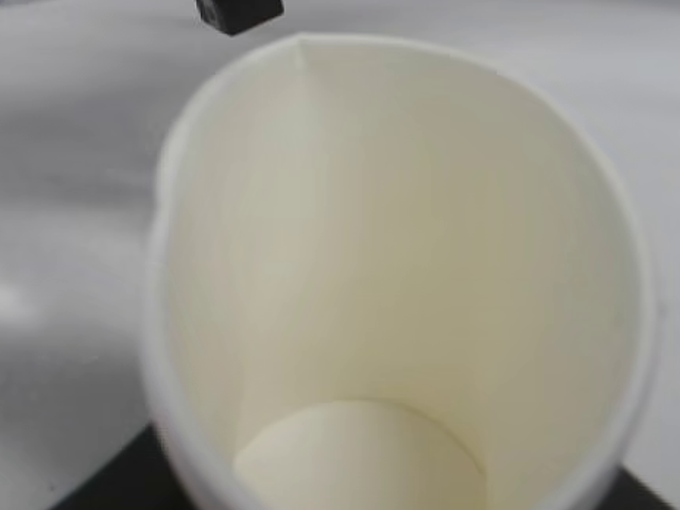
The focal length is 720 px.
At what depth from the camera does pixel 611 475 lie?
9.0 cm

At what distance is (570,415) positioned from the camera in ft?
0.323

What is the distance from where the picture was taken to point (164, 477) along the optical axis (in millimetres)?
87

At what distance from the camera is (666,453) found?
175 millimetres

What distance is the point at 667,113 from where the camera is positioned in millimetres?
280

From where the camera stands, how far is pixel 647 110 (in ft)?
0.924

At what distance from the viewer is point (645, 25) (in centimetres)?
33.2

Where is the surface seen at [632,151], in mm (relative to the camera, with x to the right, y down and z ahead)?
(108, -38, 263)

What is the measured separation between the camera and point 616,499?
84 millimetres

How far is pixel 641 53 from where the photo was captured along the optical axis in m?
0.313
